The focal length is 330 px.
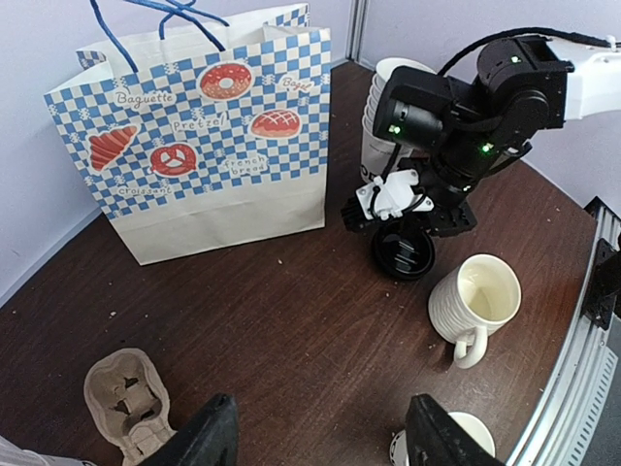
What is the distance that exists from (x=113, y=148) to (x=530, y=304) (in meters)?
0.583

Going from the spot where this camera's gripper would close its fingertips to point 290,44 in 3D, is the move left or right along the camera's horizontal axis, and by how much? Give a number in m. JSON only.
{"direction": "left", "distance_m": 0.026}

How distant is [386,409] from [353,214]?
0.762ft

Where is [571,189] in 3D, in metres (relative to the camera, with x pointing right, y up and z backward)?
(0.588, 0.123, -0.600)

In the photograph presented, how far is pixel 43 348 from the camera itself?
1.133 ft

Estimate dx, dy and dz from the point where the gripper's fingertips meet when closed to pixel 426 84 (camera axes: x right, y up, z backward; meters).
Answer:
(0.085, 0.181, -0.142)

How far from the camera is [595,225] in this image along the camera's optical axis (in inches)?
20.46

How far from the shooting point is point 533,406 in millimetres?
346

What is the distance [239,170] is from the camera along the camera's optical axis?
1.180 ft

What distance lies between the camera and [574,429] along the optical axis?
0.321 m

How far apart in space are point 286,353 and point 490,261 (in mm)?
276

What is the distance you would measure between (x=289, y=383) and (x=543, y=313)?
0.392 m

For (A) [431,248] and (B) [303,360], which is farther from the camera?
(A) [431,248]

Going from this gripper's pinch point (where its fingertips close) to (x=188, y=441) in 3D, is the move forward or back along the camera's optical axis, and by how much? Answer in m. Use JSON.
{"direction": "back", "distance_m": 0.030}

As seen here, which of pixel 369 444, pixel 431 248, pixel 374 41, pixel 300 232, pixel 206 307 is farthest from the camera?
pixel 374 41

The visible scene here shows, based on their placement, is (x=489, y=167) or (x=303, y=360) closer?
(x=489, y=167)

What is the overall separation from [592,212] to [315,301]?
666 millimetres

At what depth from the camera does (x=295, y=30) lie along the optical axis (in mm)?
260

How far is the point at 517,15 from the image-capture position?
1.480 feet

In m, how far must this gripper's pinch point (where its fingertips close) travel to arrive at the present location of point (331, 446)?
0.294

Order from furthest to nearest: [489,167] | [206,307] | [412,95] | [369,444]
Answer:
1. [206,307]
2. [369,444]
3. [489,167]
4. [412,95]

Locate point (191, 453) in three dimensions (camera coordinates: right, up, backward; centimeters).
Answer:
(-3.0, -4.9, -6.1)

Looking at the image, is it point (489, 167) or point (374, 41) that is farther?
point (374, 41)

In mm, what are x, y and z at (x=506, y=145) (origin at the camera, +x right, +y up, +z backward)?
(154, 80, -231)

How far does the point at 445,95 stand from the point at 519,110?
0.061 meters

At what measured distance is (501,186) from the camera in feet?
1.793

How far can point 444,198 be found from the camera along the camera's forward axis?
322 mm
